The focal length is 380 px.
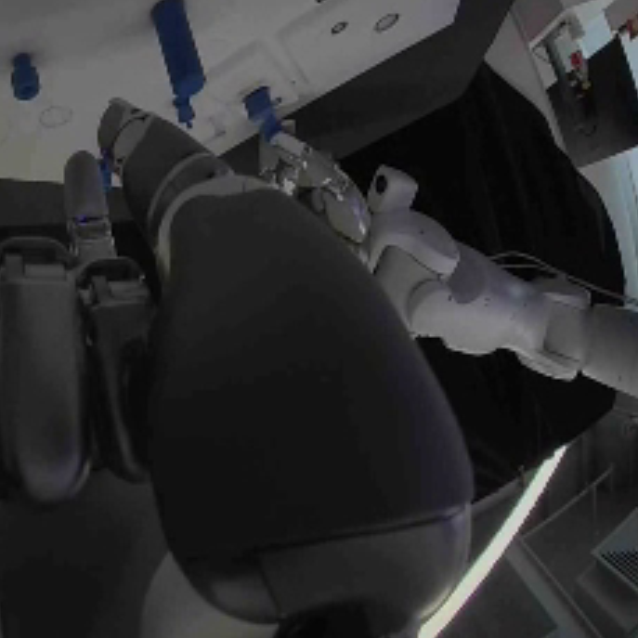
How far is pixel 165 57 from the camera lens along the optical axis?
135mm

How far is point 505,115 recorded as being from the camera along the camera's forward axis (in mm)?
1379

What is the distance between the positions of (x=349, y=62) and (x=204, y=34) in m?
0.173

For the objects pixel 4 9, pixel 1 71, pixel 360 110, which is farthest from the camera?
pixel 360 110

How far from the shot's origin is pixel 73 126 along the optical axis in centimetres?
19.8

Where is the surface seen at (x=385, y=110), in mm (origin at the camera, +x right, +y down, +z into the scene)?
(117, -250, 560)

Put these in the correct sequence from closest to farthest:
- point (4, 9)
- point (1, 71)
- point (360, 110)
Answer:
point (4, 9) → point (1, 71) → point (360, 110)

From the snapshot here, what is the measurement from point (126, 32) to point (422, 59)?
386 mm

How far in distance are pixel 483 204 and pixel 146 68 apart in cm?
132.5

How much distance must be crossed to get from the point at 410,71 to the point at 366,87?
0.072m

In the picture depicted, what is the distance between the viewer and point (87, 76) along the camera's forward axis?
0.149 meters

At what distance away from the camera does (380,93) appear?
1.534ft

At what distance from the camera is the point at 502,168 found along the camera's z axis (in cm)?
139.4

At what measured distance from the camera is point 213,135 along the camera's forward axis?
33.2 centimetres

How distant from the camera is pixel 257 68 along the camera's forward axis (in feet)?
0.832

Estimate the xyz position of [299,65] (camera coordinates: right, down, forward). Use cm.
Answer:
(-0.7, -16.2, 27.9)

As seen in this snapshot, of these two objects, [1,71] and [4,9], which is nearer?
[4,9]

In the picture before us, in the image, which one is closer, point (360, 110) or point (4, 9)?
point (4, 9)

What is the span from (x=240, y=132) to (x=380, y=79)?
18.2 cm

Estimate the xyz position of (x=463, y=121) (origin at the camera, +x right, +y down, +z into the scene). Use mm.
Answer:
(561, -536, 1299)

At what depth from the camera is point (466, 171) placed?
130.6cm

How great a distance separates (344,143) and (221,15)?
0.488 m
